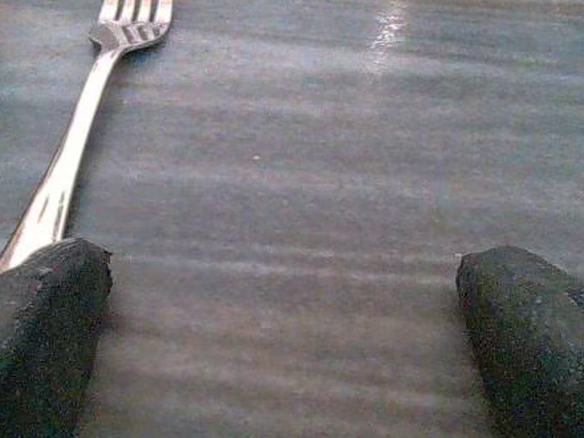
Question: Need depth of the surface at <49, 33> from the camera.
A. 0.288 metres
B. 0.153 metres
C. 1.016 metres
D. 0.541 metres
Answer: B.

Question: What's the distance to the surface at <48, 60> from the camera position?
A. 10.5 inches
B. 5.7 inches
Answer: B.

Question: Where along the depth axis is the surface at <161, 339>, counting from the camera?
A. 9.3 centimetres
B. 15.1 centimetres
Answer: A.

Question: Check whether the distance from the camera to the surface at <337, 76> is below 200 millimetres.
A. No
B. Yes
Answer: B.

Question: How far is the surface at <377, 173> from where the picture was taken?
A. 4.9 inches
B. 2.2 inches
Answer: A.

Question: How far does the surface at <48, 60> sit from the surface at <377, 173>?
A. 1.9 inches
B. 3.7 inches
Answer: B.

